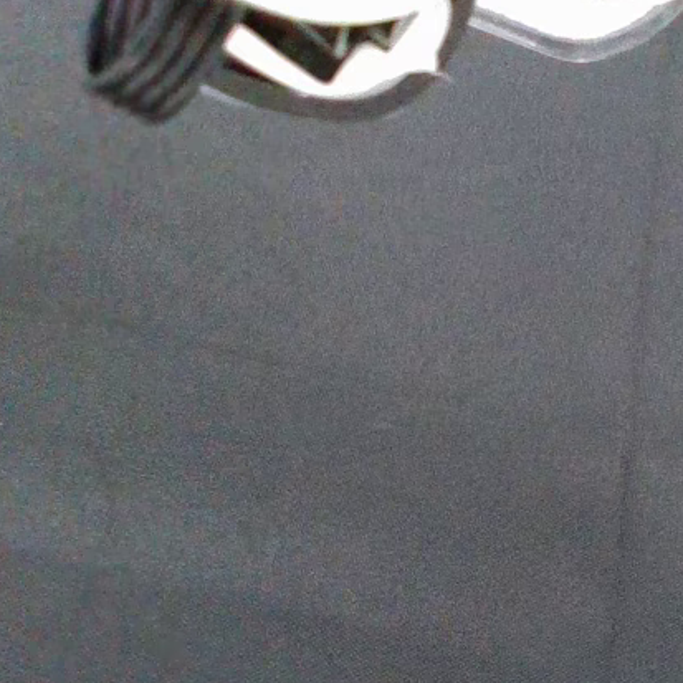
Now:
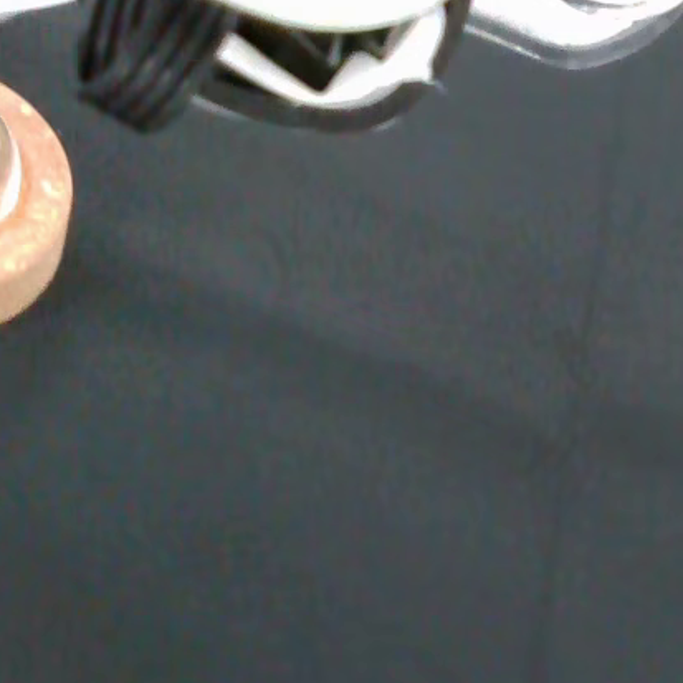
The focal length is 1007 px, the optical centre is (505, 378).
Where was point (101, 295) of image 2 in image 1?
out of view
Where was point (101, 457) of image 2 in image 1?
out of view
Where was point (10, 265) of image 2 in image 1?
out of view
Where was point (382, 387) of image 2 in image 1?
[282, 676]
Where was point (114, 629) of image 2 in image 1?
out of view
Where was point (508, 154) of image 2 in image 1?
[488, 247]
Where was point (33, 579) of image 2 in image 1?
out of view
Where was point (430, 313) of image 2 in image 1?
[365, 528]
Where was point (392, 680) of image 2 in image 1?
out of view
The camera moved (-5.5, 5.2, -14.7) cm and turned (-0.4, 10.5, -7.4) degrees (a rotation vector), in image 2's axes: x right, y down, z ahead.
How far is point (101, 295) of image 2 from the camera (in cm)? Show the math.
Same point in image 1: out of view, so can't triangulate
Depth ≈ 32.7 cm
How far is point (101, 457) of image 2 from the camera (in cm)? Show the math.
Same point in image 1: out of view, so can't triangulate
Depth ≈ 30.7 cm
